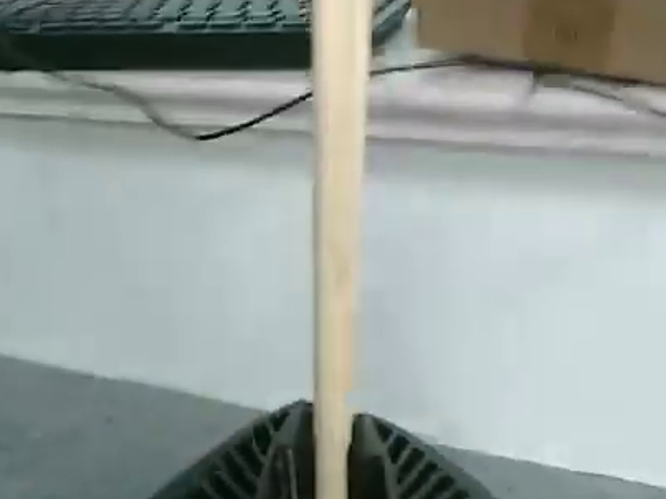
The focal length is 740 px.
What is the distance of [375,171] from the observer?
0.422 m

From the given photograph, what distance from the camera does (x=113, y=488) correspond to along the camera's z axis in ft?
1.655

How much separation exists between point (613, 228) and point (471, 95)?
10.6 cm

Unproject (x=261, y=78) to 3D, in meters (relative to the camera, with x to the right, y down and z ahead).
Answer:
(-0.037, -0.089, 0.396)

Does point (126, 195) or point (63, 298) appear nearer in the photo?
point (126, 195)

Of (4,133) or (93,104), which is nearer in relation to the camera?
(93,104)

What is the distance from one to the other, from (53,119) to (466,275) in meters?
0.285

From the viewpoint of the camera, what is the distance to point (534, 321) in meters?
0.429

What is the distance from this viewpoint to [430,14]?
358 mm

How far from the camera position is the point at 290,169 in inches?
17.53

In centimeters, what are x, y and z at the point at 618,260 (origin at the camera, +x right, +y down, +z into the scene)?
(15.2, 0.6, 38.8)

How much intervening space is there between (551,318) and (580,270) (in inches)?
1.49

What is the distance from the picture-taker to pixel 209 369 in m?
0.569

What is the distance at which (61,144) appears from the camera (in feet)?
1.673

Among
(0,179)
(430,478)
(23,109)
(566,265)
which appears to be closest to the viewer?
(430,478)

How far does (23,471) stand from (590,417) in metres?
0.386

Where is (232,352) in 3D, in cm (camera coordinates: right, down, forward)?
(-7.4, 7.6, 54.9)

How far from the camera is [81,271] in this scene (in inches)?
22.39

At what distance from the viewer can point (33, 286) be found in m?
0.602

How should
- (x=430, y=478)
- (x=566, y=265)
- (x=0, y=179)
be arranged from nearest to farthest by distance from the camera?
(x=430, y=478)
(x=566, y=265)
(x=0, y=179)

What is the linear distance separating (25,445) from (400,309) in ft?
0.977

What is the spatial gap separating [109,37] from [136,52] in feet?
0.054
